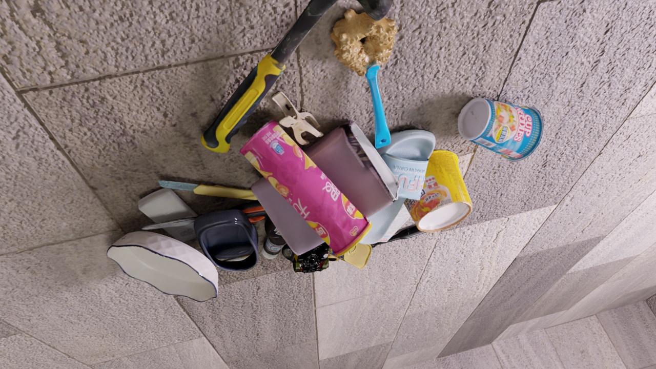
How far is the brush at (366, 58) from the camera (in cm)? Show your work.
Edges: (383, 17), (375, 148)
Physical size across the line of sight ~ 18.2 cm
Apparent size = sqrt((383 - 375)**2 + (148 - 17)**2) = 131 px
Focal length ~ 470 px
Depth = focal length * physical size / apparent size = 470 * 18.2 / 131 = 65.3 cm
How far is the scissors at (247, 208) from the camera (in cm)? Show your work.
Edges: (143, 229), (259, 203)
Physical size across the line of sight ~ 20.4 cm
Apparent size = sqrt((259 - 143)**2 + (229 - 203)**2) = 119 px
Depth = focal length * physical size / apparent size = 470 * 20.4 / 119 = 80.6 cm
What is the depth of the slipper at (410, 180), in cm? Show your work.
Edges: (412, 129), (380, 242)
Physical size across the line of sight ~ 20.6 cm
Apparent size = sqrt((412 - 380)**2 + (242 - 129)**2) = 117 px
Depth = focal length * physical size / apparent size = 470 * 20.6 / 117 = 82.8 cm
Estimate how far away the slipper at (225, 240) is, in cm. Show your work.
Edges: (195, 234), (257, 234)
Physical size across the line of sight ~ 11.3 cm
Apparent size = 257 - 195 = 62 px
Depth = focal length * physical size / apparent size = 470 * 11.3 / 62 = 85.7 cm
